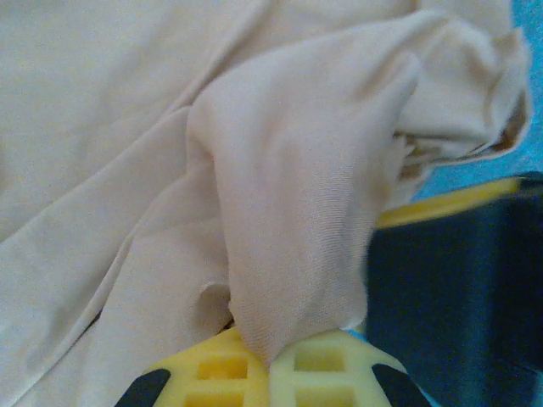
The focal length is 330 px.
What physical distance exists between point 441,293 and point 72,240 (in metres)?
0.162

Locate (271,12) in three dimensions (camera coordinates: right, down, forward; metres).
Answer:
(0.003, -0.108, 0.186)

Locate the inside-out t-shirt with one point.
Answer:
(297, 170)

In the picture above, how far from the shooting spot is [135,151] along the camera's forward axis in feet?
0.555

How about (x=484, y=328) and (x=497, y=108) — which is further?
(x=497, y=108)

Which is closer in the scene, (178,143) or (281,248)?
(281,248)

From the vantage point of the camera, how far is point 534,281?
0.256ft

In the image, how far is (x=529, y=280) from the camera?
79 mm

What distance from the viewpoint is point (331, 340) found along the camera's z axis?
0.237ft

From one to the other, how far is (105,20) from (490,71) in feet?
0.671

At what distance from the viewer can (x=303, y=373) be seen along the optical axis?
0.061 metres

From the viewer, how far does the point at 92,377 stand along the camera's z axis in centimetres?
15.5

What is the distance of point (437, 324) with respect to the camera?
3.51 inches

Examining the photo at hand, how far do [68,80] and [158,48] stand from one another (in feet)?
0.156

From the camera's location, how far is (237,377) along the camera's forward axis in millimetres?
69

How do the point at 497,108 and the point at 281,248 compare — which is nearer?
the point at 281,248

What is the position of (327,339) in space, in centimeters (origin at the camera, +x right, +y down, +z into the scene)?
(1.3, 3.0, 7.3)

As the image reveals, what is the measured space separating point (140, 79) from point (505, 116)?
7.98 inches
